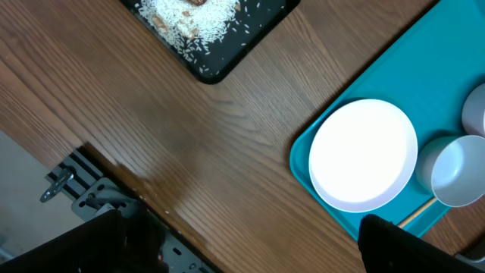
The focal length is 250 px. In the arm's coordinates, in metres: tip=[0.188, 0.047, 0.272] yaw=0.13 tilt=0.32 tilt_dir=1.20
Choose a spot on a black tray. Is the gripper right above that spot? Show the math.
Black tray: pixel (229, 50)
Spot straight below the gripper: (213, 126)
Error right in the image: about 0.024 m
Error up in the image: about 0.110 m
Image right, in the arm's axes = (cos(yaw), sin(yaw)) = (cos(0.13), sin(0.13)) = (0.992, 0.130)
Image up, in the arm's axes = (-sin(yaw), cos(yaw)) = (-0.130, 0.992)
Move = error right * image right + error up * image up = 0.024 * (0.992, 0.130) + 0.110 * (-0.130, 0.992) = (0.010, 0.112) m
Goal = tip + move = (0.188, 0.047) + (0.010, 0.112) = (0.198, 0.159) m
Distance to move = sqrt(0.010^2 + 0.112^2) = 0.112 m
Lined up (within 0.02 m)? 0.112 >= 0.02, so no
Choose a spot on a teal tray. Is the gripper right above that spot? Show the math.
Teal tray: pixel (423, 76)
Spot straight below the gripper: (213, 126)
Error right in the image: about 0.344 m
Error up in the image: about 0.080 m
Image right, in the arm's axes = (cos(yaw), sin(yaw)) = (cos(0.13), sin(0.13)) = (0.992, 0.130)
Image up, in the arm's axes = (-sin(yaw), cos(yaw)) = (-0.130, 0.992)
Move = error right * image right + error up * image up = 0.344 * (0.992, 0.130) + 0.080 * (-0.130, 0.992) = (0.331, 0.124) m
Goal = tip + move = (0.188, 0.047) + (0.331, 0.124) = (0.519, 0.171) m
Distance to move = sqrt(0.331^2 + 0.124^2) = 0.353 m
Lined up (within 0.02 m)? 0.353 >= 0.02, so no
